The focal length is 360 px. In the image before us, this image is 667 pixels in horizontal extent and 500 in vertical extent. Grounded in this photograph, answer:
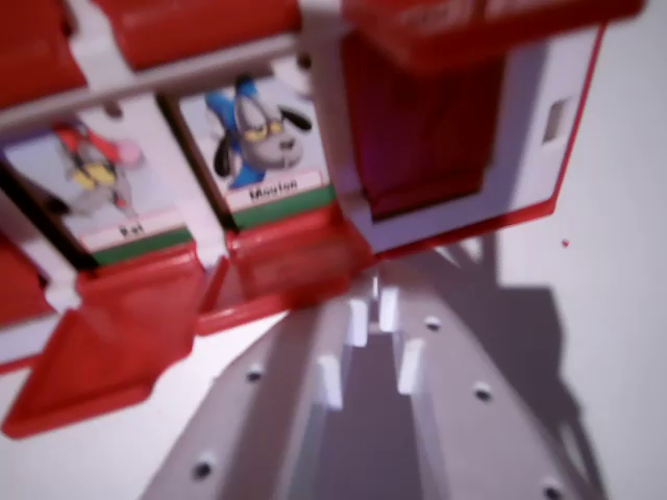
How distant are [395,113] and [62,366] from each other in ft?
0.234

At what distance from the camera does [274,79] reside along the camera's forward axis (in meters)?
0.065

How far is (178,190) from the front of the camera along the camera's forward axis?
0.069m

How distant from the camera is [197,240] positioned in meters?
0.076

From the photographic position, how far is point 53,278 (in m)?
0.074

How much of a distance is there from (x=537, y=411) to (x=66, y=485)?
124mm

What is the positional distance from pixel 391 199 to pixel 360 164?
0.038 feet

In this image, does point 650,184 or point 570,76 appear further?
point 650,184

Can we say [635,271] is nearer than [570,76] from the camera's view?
No

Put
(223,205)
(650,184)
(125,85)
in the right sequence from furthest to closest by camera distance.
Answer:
1. (650,184)
2. (223,205)
3. (125,85)

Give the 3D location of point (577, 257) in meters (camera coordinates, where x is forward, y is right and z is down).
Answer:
(0.098, 0.066, 0.006)

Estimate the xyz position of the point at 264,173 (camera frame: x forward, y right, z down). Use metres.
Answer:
(0.076, -0.015, -0.013)

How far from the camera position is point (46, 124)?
60 millimetres

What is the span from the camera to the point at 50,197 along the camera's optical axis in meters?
0.070

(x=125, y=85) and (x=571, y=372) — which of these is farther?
(x=571, y=372)

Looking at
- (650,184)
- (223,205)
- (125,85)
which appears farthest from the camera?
(650,184)

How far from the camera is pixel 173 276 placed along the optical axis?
7.5 centimetres

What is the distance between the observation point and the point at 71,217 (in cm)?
7.3

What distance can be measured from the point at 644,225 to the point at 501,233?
0.040 meters

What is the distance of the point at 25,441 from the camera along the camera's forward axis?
93 mm

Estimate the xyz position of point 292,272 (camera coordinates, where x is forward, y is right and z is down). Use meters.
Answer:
(0.064, -0.008, 0.006)

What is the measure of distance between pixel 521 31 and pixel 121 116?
2.32 inches
